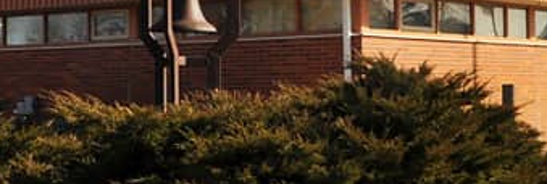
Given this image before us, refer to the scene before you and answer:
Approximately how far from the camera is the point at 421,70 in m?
8.27

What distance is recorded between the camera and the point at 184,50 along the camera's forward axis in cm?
1650

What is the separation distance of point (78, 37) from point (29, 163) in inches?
407

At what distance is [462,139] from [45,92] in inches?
449

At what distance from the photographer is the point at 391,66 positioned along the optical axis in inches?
324

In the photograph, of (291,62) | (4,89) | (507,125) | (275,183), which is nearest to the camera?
(275,183)

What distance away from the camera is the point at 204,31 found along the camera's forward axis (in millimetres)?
9193

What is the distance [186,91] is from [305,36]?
225cm

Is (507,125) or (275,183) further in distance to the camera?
(507,125)

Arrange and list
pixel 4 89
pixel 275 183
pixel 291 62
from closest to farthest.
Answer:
1. pixel 275 183
2. pixel 291 62
3. pixel 4 89

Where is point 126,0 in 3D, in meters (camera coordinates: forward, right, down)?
(16.90, -2.27, -1.41)

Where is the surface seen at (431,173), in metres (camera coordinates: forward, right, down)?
(7.30, 1.03, 0.53)

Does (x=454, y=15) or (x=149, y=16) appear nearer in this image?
(x=149, y=16)

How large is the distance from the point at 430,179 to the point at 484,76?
10225 mm

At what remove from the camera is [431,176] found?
7298mm

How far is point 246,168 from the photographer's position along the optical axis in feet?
21.6

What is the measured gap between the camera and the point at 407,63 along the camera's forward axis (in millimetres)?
15871

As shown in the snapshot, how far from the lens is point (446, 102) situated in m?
7.86

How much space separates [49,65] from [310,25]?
5061 millimetres

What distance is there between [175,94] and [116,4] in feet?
28.1

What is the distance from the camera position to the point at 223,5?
53.3ft

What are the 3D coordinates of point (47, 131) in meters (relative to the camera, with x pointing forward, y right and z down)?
(9.89, -2.05, 0.36)

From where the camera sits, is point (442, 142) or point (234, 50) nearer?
point (442, 142)
